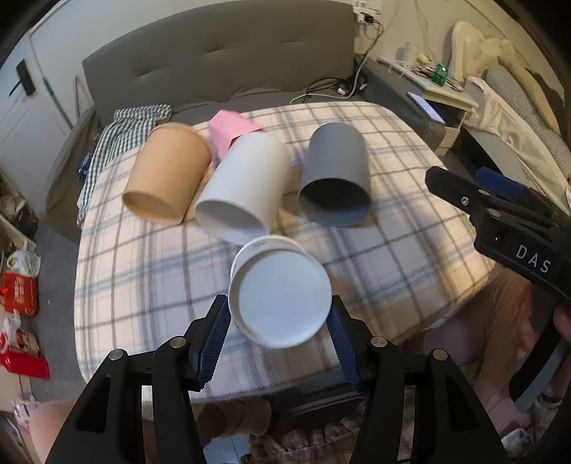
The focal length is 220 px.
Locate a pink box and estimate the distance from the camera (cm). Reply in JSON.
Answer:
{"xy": [228, 132], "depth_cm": 21.6}

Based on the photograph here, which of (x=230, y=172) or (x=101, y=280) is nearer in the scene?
(x=230, y=172)

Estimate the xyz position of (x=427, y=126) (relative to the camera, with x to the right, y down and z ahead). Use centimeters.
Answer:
(46.5, -36.7, 49.2)

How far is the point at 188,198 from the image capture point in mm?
209

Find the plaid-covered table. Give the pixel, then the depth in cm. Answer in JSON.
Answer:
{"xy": [143, 278], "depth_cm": 20.1}

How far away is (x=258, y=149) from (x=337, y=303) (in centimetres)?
15.3

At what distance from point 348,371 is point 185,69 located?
3.155 ft

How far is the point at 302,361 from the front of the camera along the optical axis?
16.5cm

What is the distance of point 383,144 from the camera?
0.29 metres

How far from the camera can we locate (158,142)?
0.18 metres

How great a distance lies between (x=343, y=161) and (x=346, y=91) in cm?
83.2

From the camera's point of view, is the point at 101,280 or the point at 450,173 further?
the point at 101,280

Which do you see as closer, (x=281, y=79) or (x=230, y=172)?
(x=230, y=172)

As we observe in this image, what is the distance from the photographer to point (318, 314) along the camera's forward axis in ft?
0.33

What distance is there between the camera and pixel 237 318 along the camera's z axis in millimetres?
99

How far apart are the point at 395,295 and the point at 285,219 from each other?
0.449ft

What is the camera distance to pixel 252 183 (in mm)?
171

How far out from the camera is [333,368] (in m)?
0.16

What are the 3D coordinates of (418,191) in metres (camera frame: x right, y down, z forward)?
(0.190, -0.071, 0.247)
